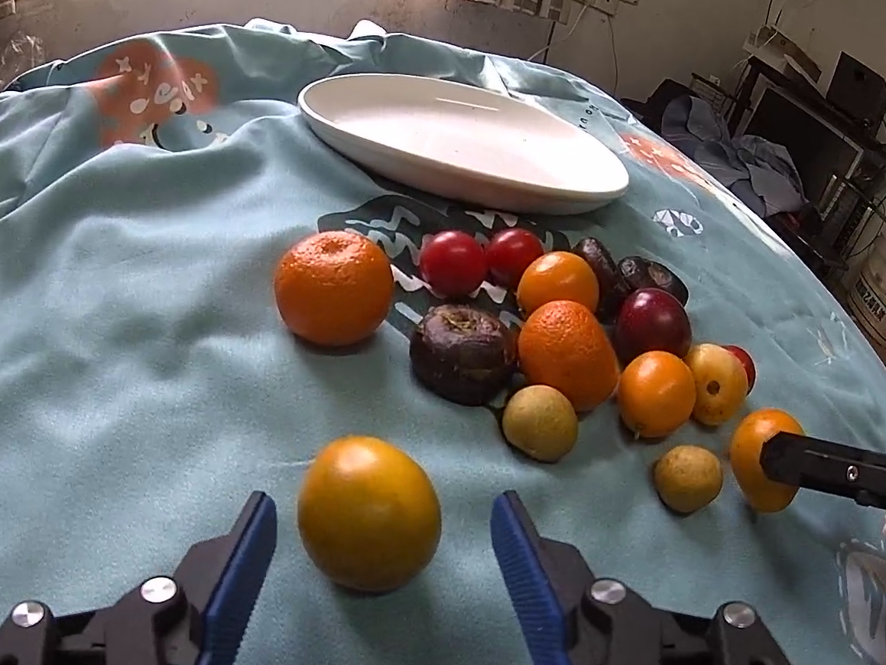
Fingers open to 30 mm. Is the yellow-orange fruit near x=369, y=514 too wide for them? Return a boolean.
true
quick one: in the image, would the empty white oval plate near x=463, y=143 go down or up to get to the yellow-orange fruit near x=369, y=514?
down
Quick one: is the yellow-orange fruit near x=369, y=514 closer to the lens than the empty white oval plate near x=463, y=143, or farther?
closer
